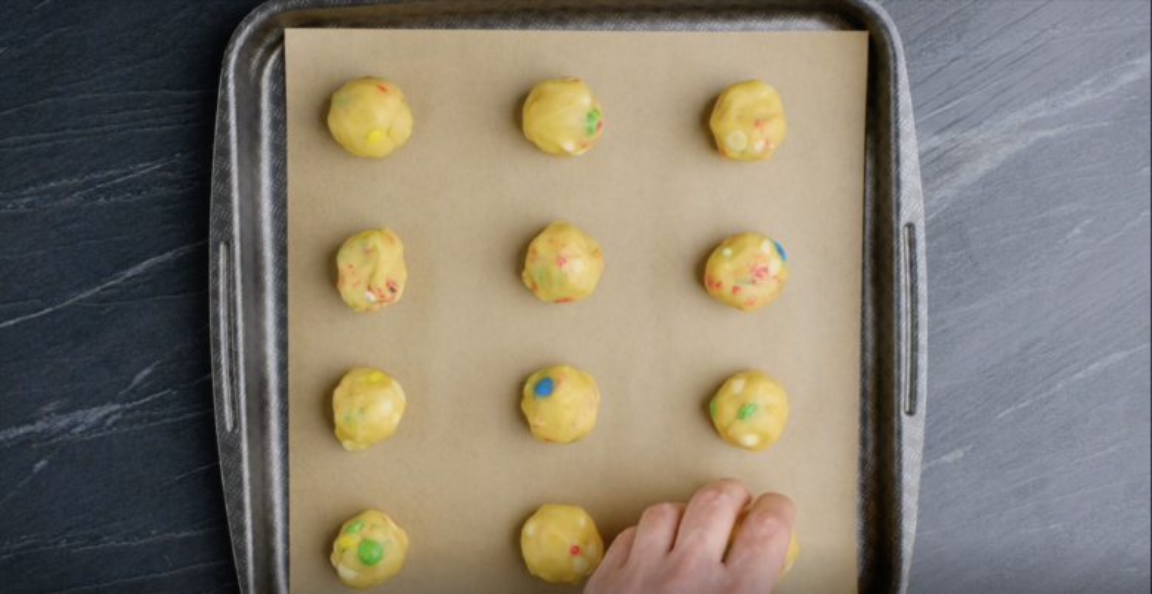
What is the distance between the camera and the baking sheet handle at x=910, y=321, in m? Return JSON. -> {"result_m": 0.373}
What is the distance between the camera and the cookie dough ball at x=563, y=263, in m? Return JSON. -> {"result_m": 0.363}
What is the distance between the camera and the yellow cookie dough ball at x=746, y=271, in m? Return JSON. -> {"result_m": 0.366}
What is the distance between the camera and the surface at x=271, y=115, in m? Return JSON. -> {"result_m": 0.389}
What is the distance between the camera and the surface at x=886, y=473, in m? Return JSON. -> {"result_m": 0.381}
What is the distance between the camera and the surface at x=485, y=228, in m? Return JSON. -> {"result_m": 0.388}
